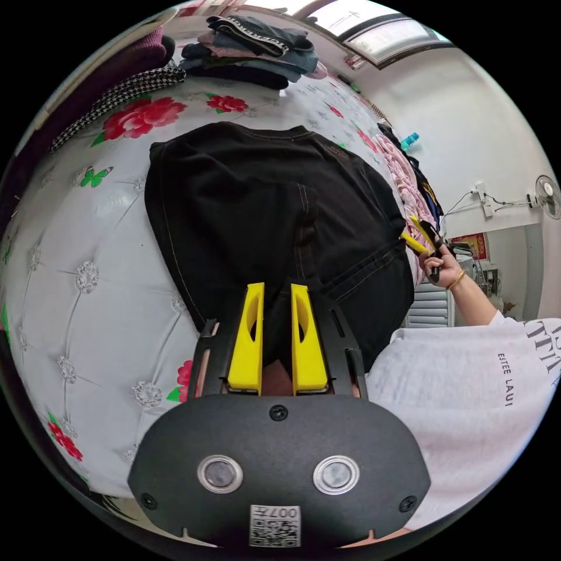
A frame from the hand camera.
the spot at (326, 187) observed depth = 0.241 m
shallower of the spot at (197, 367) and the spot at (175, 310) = the spot at (197, 367)
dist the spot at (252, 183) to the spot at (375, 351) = 0.333 m
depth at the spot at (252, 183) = 0.171 m
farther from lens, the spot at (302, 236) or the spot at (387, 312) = the spot at (387, 312)
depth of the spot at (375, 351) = 0.262 m
